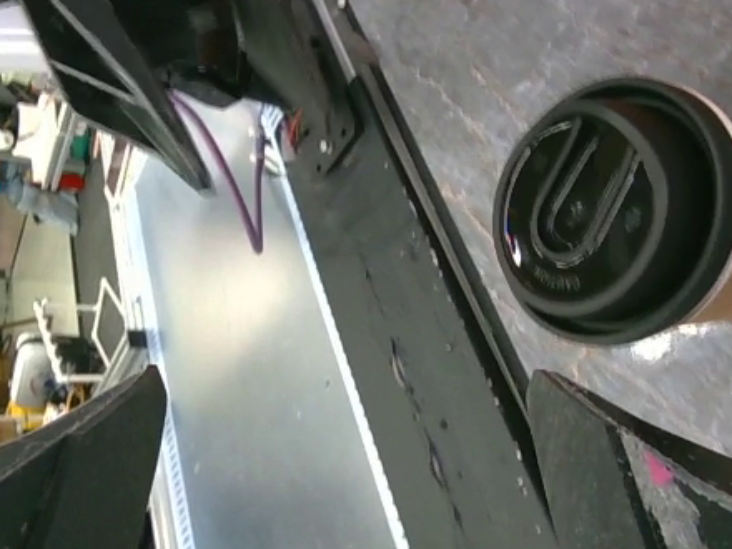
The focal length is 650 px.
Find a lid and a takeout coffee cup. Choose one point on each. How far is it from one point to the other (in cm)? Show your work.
Lid: pixel (608, 185), depth ≈ 20.1 cm
Takeout coffee cup: pixel (644, 223), depth ≈ 19.0 cm
Gap in the image plane ≈ 1.5 cm
Depth gap = 20.1 - 19.0 = 1.1 cm
Straight-line distance = √(gap in the image plane² + depth gap²) = √(1.5² + 1.1²) = 1.9 cm
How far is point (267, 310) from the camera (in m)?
0.60
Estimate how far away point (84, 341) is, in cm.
376.8
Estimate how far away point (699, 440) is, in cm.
28.1
